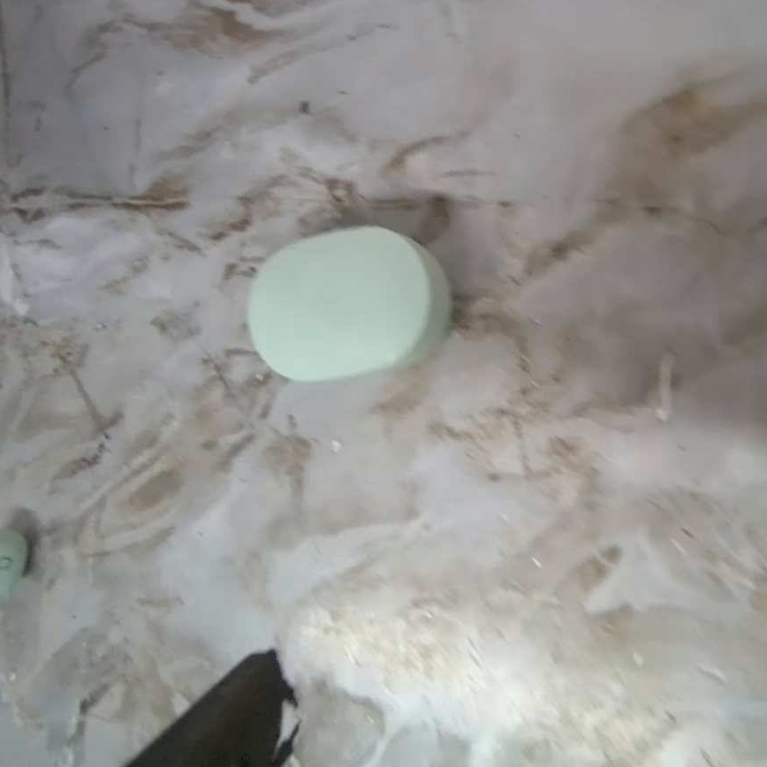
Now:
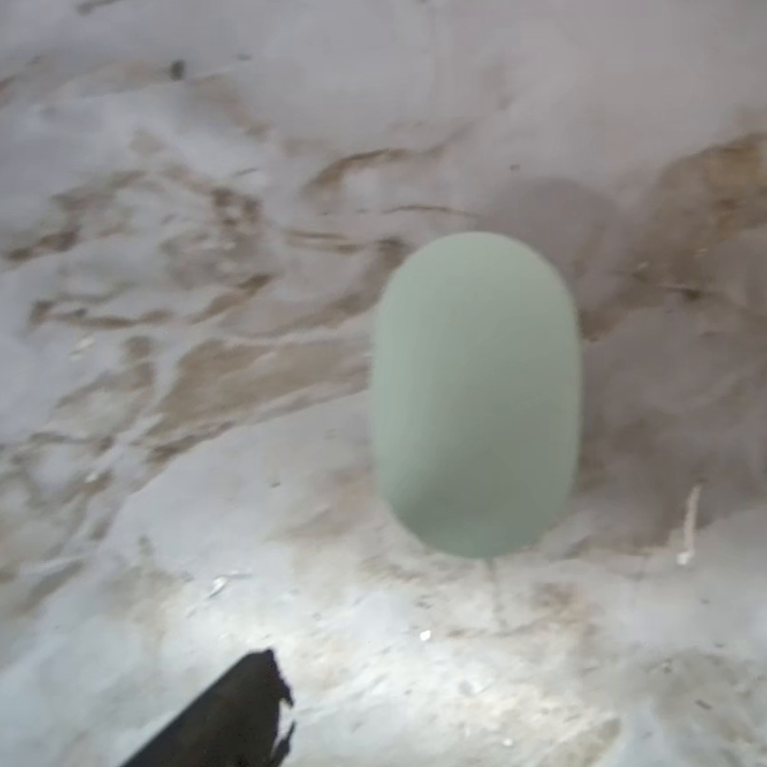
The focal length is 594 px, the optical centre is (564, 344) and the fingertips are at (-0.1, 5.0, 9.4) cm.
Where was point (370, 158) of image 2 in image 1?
[422, 145]
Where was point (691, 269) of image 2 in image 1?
[650, 190]
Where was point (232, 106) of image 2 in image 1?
[337, 125]
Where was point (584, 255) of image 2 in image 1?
[570, 190]
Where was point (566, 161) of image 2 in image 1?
[553, 126]
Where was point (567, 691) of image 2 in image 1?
[579, 522]
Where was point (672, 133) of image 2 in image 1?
[629, 94]
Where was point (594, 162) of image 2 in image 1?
[573, 123]
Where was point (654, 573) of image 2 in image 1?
[640, 427]
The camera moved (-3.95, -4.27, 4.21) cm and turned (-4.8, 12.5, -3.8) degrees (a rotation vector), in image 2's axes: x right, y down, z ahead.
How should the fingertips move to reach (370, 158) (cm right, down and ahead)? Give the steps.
Same point in image 1: (422, 145)
Lens distortion: small
With the camera's turn undone = (422, 145) rotated by (4.8, -12.5, 3.8) degrees = (285, 54)
Parallax in y = 54 - 158 = -104 px
Pixels from centre = 54 - 344 = -290 px
Depth = (focal length * move down - pixels from centre * move ahead) / parallax = (594 * (-4.27) - (-290) * 4.21) / (-104) = (-2536.38 - (-1220.9)) / (-104) = -1315.48 / (-104) = 12.6 cm
Right of the camera: about -4.1 cm
Down from the camera: about -3.7 cm
Offset = (right, down, depth) - fingertips = (-4.1, -3.7, 12.6) - (-0.1, 5.0, 9.4) = (-4.0, -8.7, 3.2) cm
Between the fingers? no
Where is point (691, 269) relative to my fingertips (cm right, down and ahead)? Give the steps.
Same point in image 1: (650, 190)
Lens distortion: small
With the camera's turn undone = (650, 190) rotated by (4.8, -12.5, 3.8) degrees = (532, 139)
Parallax in x = 532 - 691 = -159 px
Pixels from centre = 532 - 564 = -32 px
Depth = (focal length * move right - pixels from centre * move ahead) / parallax = (594 * (-3.95) - (-32) * 4.21) / (-159) = (-2346.3 - (-134.72)) / (-159) = -2211.58 / (-159) = 13.9 cm
Right of the camera = (x - centre x) * depth / focal length = (691 - 564) * 13.9 / 594 = 3.0 cm
Down from the camera = (y - centre y) * depth / focal length = (269 - 344) * 13.9 / 594 = -1.8 cm
Offset = (right, down, depth) - fingertips = (3.0, -1.8, 13.9) - (-0.1, 5.0, 9.4) = (3.1, -6.8, 4.5) cm
Between the fingers? no
